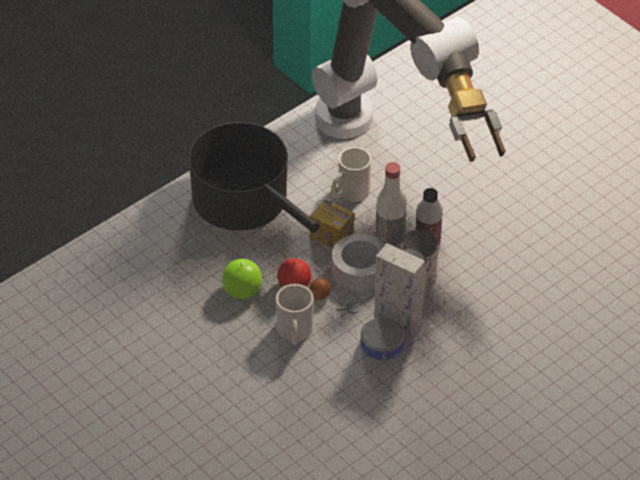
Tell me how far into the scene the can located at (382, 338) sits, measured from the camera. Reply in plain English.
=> 4.37 metres, roughly.
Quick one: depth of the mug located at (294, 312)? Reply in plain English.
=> 4.34 metres, roughly.
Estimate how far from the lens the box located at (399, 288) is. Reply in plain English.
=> 4.33 metres or so.
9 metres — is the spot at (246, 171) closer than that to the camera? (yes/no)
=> yes
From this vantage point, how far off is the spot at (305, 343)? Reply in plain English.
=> The camera is 4.40 metres from the spot at (305, 343).
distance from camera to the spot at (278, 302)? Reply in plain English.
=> Maybe 4.36 metres.
